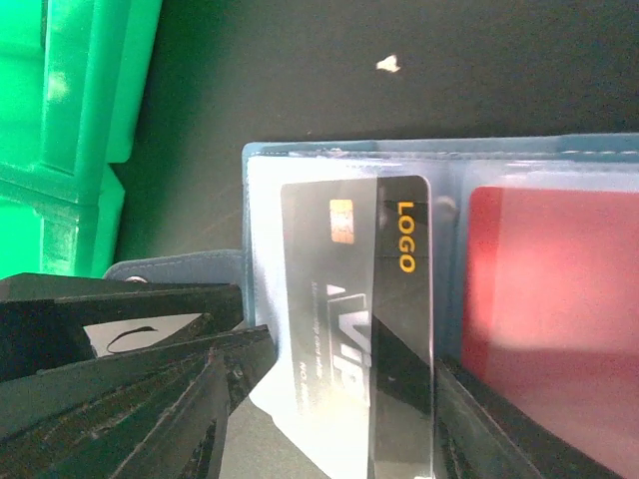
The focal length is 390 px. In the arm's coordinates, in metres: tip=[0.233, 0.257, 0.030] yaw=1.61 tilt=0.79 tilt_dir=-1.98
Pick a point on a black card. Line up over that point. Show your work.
Black card: pixel (338, 299)
Going straight down, the gripper lands at: (348, 365)
Offset right in the image: about -0.002 m
Offset up in the image: about 0.017 m
Image right, in the arm's axes = (cos(yaw), sin(yaw)) = (cos(1.61), sin(1.61)) = (-0.039, 0.999)
Image up, in the arm's axes = (-sin(yaw), cos(yaw)) = (-0.999, -0.039)
Move = offset right * image right + offset up * image up = -0.002 * (-0.039, 0.999) + 0.017 * (-0.999, -0.039) = (-0.017, -0.003) m
New position = tip + move = (0.233, 0.257) + (-0.017, -0.003) = (0.216, 0.254) m
Length of the move = sqrt((-0.017)^2 + (-0.003)^2) = 0.017 m
Lined up to begin with (within 0.02 m)? 0.017 < 0.02, so yes
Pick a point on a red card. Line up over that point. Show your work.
Red card: pixel (548, 299)
Going straight down, the gripper lands at: (348, 365)
Offset right in the image: about 0.044 m
Offset up in the image: about 0.026 m
Image right, in the arm's axes = (cos(yaw), sin(yaw)) = (cos(1.61), sin(1.61)) = (-0.039, 0.999)
Image up, in the arm's axes = (-sin(yaw), cos(yaw)) = (-0.999, -0.039)
Move = offset right * image right + offset up * image up = 0.044 * (-0.039, 0.999) + 0.026 * (-0.999, -0.039) = (-0.028, 0.043) m
New position = tip + move = (0.233, 0.257) + (-0.028, 0.043) = (0.205, 0.300) m
Length of the move = sqrt((-0.028)^2 + 0.043^2) = 0.051 m
Lined up to begin with (within 0.02 m)? 0.051 >= 0.02, so no
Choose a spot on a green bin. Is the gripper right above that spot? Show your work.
Green bin: pixel (70, 120)
Going straight down, the gripper lands at: (348, 365)
Offset right in the image: about -0.133 m
Offset up in the image: about 0.075 m
Image right, in the arm's axes = (cos(yaw), sin(yaw)) = (cos(1.61), sin(1.61)) = (-0.039, 0.999)
Image up, in the arm's axes = (-sin(yaw), cos(yaw)) = (-0.999, -0.039)
Move = offset right * image right + offset up * image up = -0.133 * (-0.039, 0.999) + 0.075 * (-0.999, -0.039) = (-0.070, -0.136) m
New position = tip + move = (0.233, 0.257) + (-0.070, -0.136) = (0.163, 0.121) m
Length of the move = sqrt((-0.070)^2 + (-0.136)^2) = 0.153 m
Lined up (within 0.02 m)? 0.153 >= 0.02, so no
